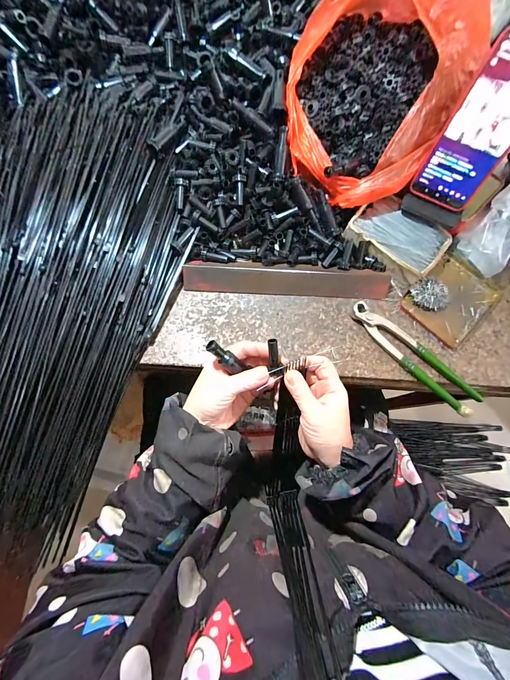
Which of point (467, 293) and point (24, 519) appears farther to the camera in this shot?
point (467, 293)

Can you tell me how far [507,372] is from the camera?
0.409 m

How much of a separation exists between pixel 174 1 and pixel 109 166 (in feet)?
1.064

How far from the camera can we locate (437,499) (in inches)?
12.40

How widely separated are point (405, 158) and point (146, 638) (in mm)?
536

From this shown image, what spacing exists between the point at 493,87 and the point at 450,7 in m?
0.103

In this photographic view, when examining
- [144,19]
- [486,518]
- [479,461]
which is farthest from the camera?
[479,461]

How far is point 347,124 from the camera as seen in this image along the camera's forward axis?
1.298 feet

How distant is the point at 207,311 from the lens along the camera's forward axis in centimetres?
42.5

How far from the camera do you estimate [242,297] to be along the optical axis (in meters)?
0.431

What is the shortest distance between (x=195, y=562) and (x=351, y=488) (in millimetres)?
161

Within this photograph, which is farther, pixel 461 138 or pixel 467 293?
pixel 467 293

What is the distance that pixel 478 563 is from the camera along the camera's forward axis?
27.6 centimetres

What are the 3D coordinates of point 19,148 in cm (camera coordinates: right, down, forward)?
(-32.3, -26.2, 41.1)

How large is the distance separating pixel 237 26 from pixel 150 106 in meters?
0.214

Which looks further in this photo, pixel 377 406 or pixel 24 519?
pixel 377 406

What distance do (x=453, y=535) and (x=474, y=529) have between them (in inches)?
0.90

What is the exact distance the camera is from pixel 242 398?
34.9 cm

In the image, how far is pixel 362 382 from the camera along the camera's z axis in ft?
1.395

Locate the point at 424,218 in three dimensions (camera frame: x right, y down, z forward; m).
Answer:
(0.239, -0.172, 0.422)

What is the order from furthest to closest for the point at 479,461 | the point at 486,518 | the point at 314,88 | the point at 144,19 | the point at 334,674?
1. the point at 479,461
2. the point at 144,19
3. the point at 314,88
4. the point at 486,518
5. the point at 334,674

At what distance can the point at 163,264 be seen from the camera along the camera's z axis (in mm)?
411

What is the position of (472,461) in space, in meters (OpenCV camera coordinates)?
(0.805, 0.450, 1.112)
